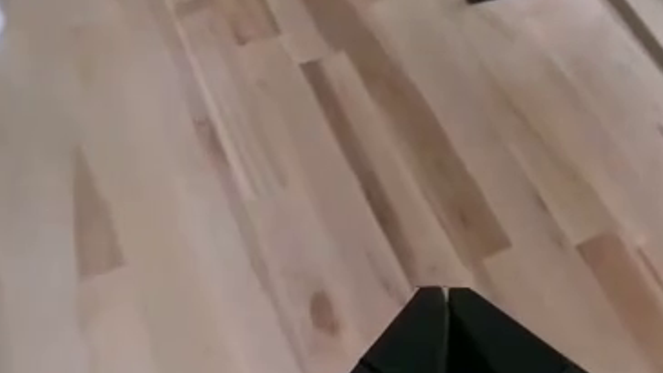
What distance separates pixel (560, 211) from the camera?
[A] 11.9 inches
[B] 17.9 inches
[B] 17.9 inches
As seen in the photo, which lies farther from the camera: pixel (538, 191) or pixel (220, 51)?
[A] pixel (538, 191)
[B] pixel (220, 51)
[B] pixel (220, 51)
Estimate the camera's range to pixel (217, 99).
[A] 90.6 inches
[B] 20.4 inches
[C] 43.0 inches
[D] 9.7 inches
[B] 20.4 inches
Depth to pixel (298, 31), please.
[A] 11.5 inches
[B] 22.0 inches
[B] 22.0 inches
Which sits closer to the camera, pixel (520, 359) or pixel (424, 253), in this frame?
[A] pixel (424, 253)
[B] pixel (520, 359)
[B] pixel (520, 359)
What distance separates pixel (560, 211) from pixel (424, 253)?
[A] 4.6 inches
[B] 6.9 inches
[A] 4.6 inches
